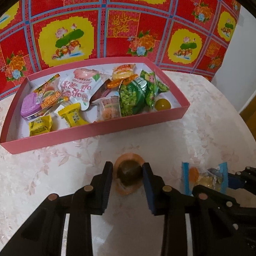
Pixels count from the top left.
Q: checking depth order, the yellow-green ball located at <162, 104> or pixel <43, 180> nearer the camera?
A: pixel <43, 180>
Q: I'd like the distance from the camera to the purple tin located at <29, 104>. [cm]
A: 14.5 cm
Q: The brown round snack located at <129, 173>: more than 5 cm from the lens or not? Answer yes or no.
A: yes
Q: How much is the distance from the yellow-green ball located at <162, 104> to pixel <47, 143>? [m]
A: 0.169 m
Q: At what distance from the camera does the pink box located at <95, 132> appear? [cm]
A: 13.9 cm
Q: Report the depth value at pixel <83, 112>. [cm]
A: 16.7 cm
